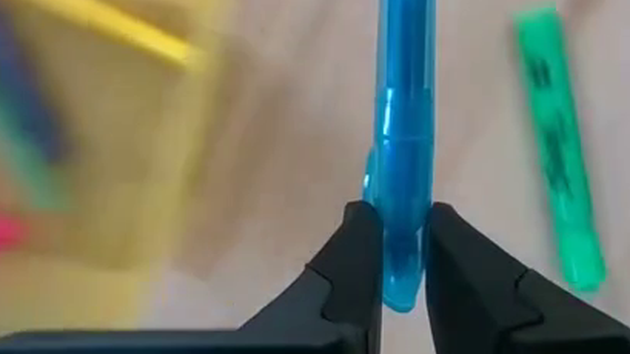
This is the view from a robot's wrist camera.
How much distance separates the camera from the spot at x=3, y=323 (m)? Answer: ~0.207 m
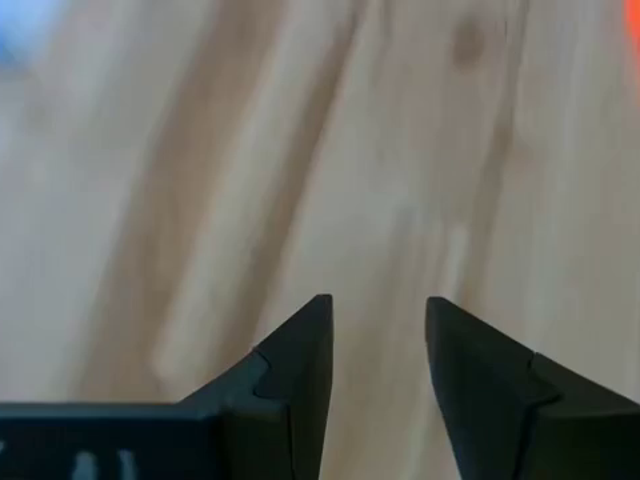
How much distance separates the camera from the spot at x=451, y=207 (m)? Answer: ~0.226 m
